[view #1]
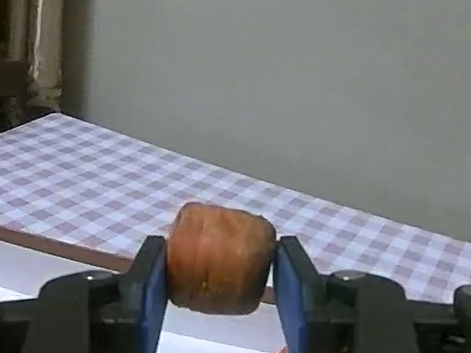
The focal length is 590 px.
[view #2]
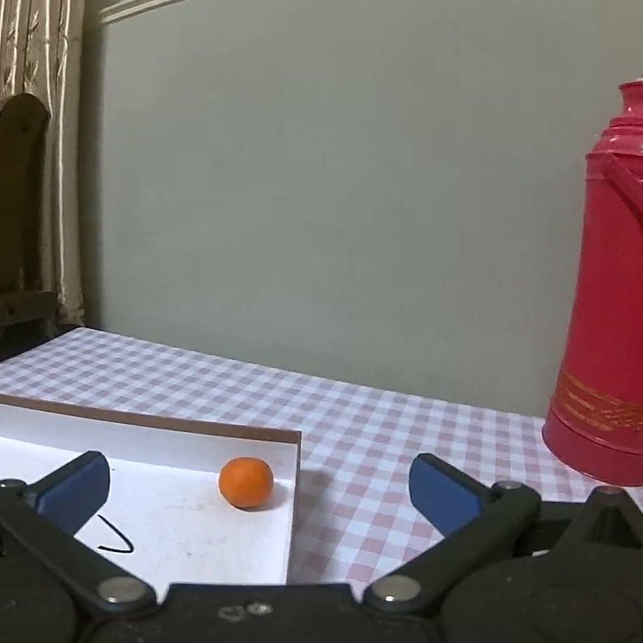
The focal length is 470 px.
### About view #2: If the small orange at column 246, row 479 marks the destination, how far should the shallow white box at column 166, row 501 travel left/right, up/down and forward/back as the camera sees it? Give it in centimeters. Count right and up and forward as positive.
[5.9, 2.2, -1.1]

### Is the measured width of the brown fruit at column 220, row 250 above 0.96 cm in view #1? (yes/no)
yes

